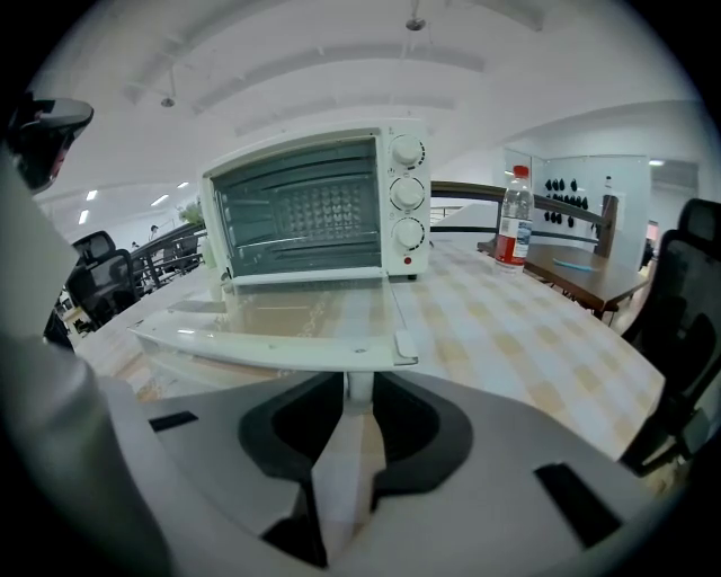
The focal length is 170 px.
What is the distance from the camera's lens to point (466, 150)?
9.566ft

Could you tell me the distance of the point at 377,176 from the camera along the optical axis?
0.749 ft

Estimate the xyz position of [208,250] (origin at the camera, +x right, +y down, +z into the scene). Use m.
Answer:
(-0.628, -0.144, 0.558)

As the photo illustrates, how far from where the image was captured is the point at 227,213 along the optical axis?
0.956 feet

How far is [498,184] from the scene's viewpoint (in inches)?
103.17

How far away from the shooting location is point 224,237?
0.297 meters

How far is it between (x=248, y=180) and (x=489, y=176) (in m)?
4.297

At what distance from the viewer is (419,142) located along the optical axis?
0.198m

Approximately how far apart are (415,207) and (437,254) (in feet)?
0.949

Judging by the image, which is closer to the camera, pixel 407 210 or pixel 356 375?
pixel 356 375

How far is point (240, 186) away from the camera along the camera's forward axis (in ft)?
0.987

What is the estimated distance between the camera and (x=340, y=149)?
0.241 meters

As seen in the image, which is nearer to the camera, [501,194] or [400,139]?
[400,139]

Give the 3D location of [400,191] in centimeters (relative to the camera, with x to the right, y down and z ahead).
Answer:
(5.8, -13.8, 22.7)

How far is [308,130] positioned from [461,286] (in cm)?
36.3

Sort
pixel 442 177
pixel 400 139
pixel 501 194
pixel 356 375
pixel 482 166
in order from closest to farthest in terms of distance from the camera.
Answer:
1. pixel 356 375
2. pixel 400 139
3. pixel 501 194
4. pixel 482 166
5. pixel 442 177

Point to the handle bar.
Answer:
[270, 349]

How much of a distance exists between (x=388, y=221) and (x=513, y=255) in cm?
25.4
